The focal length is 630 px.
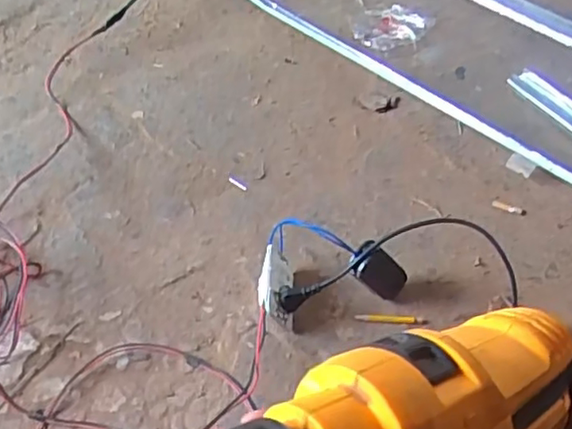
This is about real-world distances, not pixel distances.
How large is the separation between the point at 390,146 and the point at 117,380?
0.572 meters

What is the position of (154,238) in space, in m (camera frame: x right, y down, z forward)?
(-0.200, 0.037, 0.971)

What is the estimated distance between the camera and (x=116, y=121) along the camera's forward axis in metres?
1.150

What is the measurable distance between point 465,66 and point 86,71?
2.405 feet

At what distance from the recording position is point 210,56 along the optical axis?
4.146 ft

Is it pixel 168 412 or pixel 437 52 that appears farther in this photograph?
pixel 437 52

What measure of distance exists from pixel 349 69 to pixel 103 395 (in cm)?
70.3

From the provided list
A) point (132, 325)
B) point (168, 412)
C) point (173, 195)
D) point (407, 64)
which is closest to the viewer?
point (168, 412)

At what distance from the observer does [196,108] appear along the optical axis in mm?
1156

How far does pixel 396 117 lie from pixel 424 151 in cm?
9.4

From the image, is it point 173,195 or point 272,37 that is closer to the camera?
point 173,195

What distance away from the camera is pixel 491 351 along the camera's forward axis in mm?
275

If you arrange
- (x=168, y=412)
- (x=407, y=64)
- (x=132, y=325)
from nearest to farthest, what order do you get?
(x=168, y=412) → (x=132, y=325) → (x=407, y=64)

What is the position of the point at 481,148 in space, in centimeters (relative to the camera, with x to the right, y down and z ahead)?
(32.3, -11.0, 103.0)

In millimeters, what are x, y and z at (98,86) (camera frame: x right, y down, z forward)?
(-359, -246, 1232)

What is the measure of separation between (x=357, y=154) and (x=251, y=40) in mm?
387

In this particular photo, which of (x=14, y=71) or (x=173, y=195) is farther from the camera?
(x=14, y=71)

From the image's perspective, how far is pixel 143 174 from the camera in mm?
1069

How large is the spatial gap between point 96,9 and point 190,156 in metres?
0.589

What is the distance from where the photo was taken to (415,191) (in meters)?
0.982

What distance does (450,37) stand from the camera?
1244mm

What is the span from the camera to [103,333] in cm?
86.9

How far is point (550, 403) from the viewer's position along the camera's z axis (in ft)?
0.902
